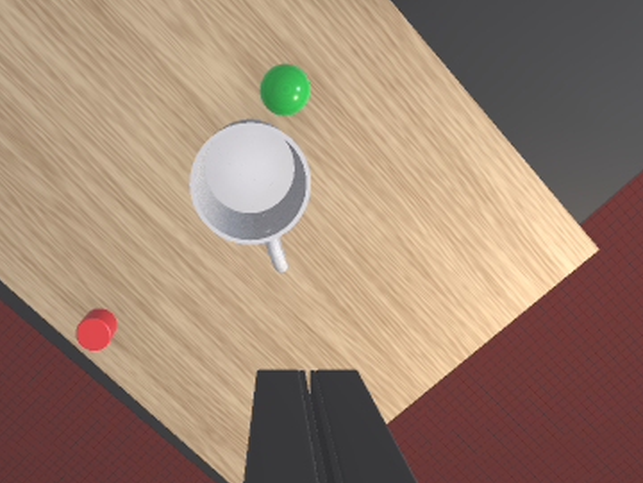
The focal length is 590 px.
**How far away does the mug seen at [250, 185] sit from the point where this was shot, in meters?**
It's 0.505 meters away.

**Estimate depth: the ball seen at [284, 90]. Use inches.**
That's 18.0 inches.

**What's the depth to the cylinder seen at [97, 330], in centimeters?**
Roughly 49.1 centimeters from the viewpoint.

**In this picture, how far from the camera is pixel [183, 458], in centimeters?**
Close to 138.2 centimeters.

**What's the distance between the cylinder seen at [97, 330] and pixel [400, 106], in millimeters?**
roughly 321 millimeters

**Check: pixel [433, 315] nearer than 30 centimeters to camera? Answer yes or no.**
No

